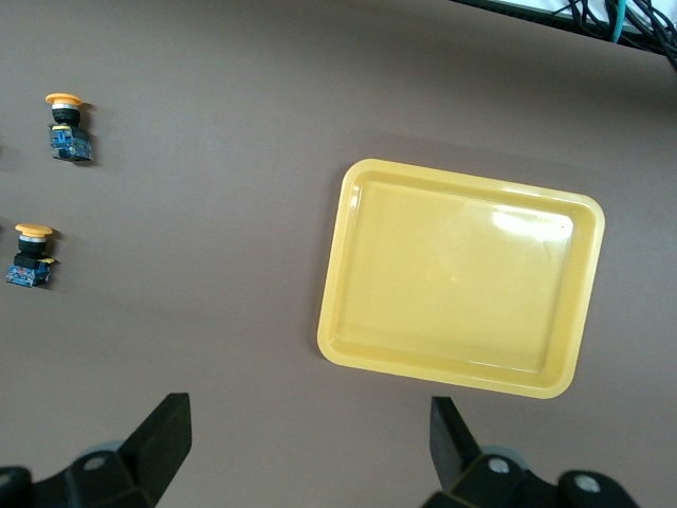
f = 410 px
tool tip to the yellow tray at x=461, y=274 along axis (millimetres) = 377
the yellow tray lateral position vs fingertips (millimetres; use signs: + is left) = -173
